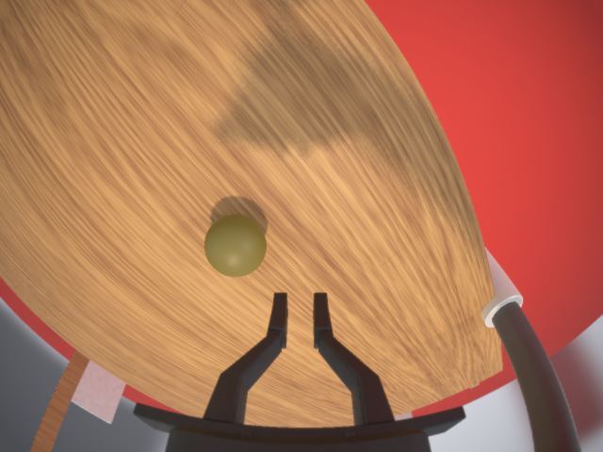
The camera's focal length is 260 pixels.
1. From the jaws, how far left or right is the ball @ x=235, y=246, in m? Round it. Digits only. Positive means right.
-0.06
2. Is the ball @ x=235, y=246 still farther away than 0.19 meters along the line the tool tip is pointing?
no
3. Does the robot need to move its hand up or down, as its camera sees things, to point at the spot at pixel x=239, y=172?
up
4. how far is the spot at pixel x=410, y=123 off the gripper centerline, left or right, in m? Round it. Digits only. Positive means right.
+0.11
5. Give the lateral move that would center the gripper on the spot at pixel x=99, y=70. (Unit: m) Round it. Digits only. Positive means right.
-0.22
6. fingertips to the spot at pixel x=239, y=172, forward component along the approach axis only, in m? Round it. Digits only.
0.16
